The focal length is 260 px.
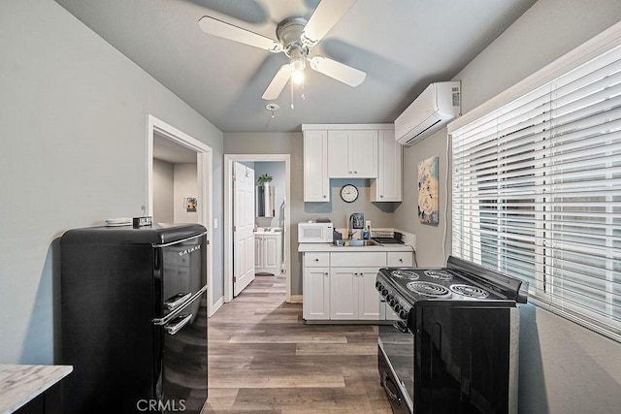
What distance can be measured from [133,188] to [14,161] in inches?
29.5

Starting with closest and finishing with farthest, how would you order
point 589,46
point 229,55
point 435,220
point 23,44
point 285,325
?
point 589,46
point 23,44
point 229,55
point 435,220
point 285,325

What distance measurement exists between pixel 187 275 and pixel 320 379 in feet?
4.52

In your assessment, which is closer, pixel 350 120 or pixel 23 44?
pixel 23 44

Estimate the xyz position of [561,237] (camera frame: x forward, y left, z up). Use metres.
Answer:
(1.18, -1.15, -0.14)

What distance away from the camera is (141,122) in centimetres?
196

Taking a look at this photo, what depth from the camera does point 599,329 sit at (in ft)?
3.25

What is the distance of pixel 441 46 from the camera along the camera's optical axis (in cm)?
166

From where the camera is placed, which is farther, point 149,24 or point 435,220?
point 435,220

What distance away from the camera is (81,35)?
4.76ft

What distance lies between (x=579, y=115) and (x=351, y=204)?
2.60m

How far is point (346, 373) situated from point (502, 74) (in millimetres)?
2413

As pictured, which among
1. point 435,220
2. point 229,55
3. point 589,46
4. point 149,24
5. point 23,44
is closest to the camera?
point 589,46

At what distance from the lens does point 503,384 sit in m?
1.27

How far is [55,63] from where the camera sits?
1313 mm

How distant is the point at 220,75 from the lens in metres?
2.02

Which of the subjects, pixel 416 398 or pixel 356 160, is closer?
pixel 416 398

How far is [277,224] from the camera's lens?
558cm

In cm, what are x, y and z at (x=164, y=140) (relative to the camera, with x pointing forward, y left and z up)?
(360, 205, 94)

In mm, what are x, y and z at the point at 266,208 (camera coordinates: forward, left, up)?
(5438, 935, -41)

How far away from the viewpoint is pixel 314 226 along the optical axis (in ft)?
11.0

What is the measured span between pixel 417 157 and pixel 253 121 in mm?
1972

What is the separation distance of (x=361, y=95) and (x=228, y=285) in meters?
3.00
